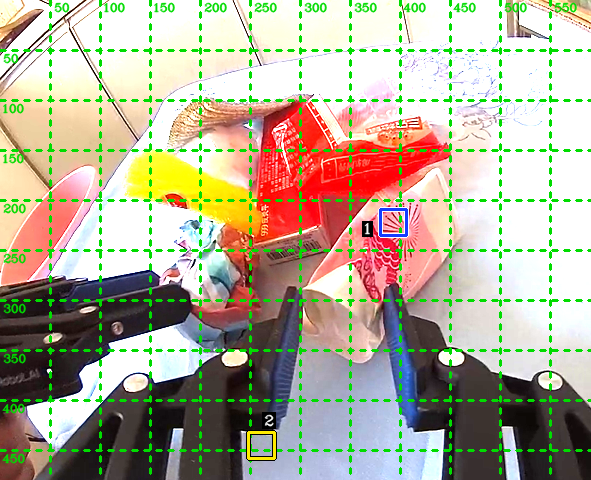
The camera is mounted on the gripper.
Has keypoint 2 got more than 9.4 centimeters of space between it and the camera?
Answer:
Yes
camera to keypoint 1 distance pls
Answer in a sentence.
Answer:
The distance from the camera to keypoint 1 comes out to 13.6 centimeters.
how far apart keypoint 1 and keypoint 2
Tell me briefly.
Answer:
Between keypoint 1 and keypoint 2, the distance is 12.1 centimeters.
